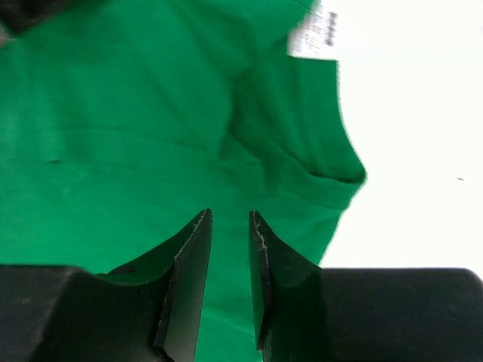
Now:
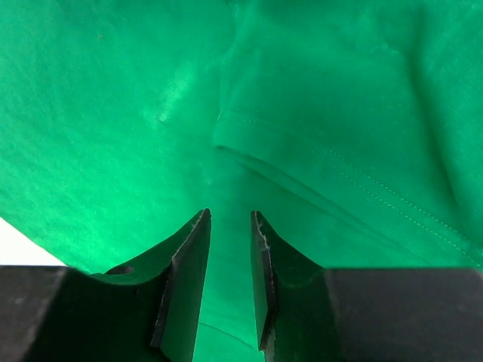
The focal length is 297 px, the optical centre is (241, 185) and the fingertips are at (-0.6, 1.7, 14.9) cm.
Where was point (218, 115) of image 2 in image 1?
[39, 136]
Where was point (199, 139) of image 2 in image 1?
[36, 161]
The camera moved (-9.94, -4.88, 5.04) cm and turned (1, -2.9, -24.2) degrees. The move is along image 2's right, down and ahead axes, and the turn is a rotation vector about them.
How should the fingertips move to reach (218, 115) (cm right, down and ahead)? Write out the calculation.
Match in image 1: (39, 136)
Lens distortion: small
Without the rotation = (39, 136) rotated by (-1, 2.9, 24.2) degrees = (96, 70)
Parallax in x = 96 - 218 = -122 px
Pixels from centre = 96 - 241 = -145 px
Depth = (focal length * move right - pixels from centre * move ahead) / parallax = (297 * (-9.94) - (-145) * 5.04) / (-122) = (-2952.18 - (-730.8)) / (-122) = -2221.38 / (-122) = 18.2 cm
Right of the camera = (x - centre x) * depth / focal length = (218 - 241) * 18.2 / 297 = -1.4 cm
Down from the camera = (y - centre y) * depth / focal length = (115 - 185) * 18.2 / 297 = -4.3 cm
Offset = (right, down, depth) - fingertips = (-1.4, -4.3, 18.2) - (-0.6, 1.7, 14.9) = (-0.8, -6.0, 3.3) cm
Would closing now pinch that exact spot? no
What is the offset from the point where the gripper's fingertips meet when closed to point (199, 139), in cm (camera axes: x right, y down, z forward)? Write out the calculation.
Match in image 1: (36, 161)
Lens distortion: small
Without the rotation = (36, 161) rotated by (-1, 2.9, 24.2) degrees = (83, 91)
Parallax in x = 83 - 199 = -116 px
Pixels from centre = 83 - 241 = -158 px
Depth = (focal length * move right - pixels from centre * move ahead) / parallax = (297 * (-9.94) - (-158) * 5.04) / (-116) = (-2952.18 - (-796.32)) / (-116) = -2155.86 / (-116) = 18.6 cm
Right of the camera = (x - centre x) * depth / focal length = (199 - 241) * 18.6 / 297 = -2.6 cm
Down from the camera = (y - centre y) * depth / focal length = (139 - 185) * 18.6 / 297 = -2.9 cm
Offset = (right, down, depth) - fingertips = (-2.6, -2.9, 18.6) - (-0.6, 1.7, 14.9) = (-2.0, -4.6, 3.7) cm
Would closing now pinch that exact spot? no
